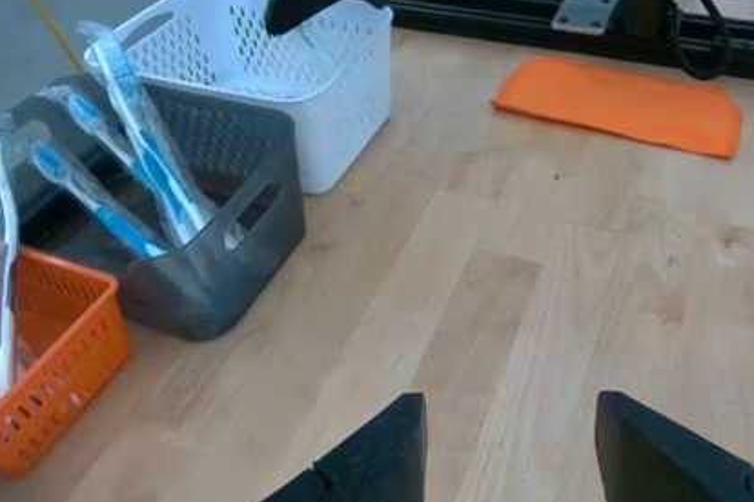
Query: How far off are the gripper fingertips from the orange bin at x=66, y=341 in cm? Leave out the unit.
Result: 27.9
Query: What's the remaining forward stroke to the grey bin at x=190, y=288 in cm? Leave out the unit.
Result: 21.2
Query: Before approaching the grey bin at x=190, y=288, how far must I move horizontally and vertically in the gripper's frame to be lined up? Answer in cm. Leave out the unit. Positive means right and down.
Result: -15.6, 4.4
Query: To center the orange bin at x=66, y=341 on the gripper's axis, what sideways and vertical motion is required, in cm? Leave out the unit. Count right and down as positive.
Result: -20.7, 6.1
